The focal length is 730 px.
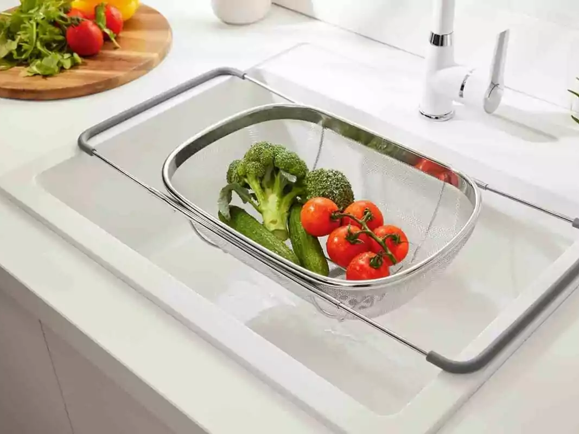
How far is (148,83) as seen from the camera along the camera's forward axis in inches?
45.2

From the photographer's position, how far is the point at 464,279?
938mm

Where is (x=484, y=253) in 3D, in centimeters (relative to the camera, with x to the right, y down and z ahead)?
(25, 5, 94)

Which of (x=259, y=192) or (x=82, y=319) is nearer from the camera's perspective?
(x=82, y=319)

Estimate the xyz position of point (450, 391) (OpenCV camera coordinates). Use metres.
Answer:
(0.14, 0.15, 0.64)

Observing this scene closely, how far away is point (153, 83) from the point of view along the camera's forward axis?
1.15m

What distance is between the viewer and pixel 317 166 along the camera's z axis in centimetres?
108

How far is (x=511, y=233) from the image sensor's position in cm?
91

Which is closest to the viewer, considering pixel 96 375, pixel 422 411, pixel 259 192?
pixel 422 411

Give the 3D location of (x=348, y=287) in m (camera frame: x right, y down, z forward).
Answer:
(0.06, 0.07, 0.76)

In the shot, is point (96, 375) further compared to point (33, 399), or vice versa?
point (33, 399)

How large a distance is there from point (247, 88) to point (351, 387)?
529 millimetres

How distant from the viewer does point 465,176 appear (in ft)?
2.93

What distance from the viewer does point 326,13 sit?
4.27 ft

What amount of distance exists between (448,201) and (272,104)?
294 mm

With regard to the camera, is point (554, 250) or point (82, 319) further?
point (554, 250)

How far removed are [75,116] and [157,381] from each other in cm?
54

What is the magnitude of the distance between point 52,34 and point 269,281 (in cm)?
55

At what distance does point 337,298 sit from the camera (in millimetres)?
788

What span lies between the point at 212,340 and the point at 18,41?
694mm

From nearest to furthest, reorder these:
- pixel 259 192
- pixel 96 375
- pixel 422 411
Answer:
pixel 422 411, pixel 96 375, pixel 259 192

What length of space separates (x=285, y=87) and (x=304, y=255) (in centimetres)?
36

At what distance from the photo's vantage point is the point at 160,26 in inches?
49.8
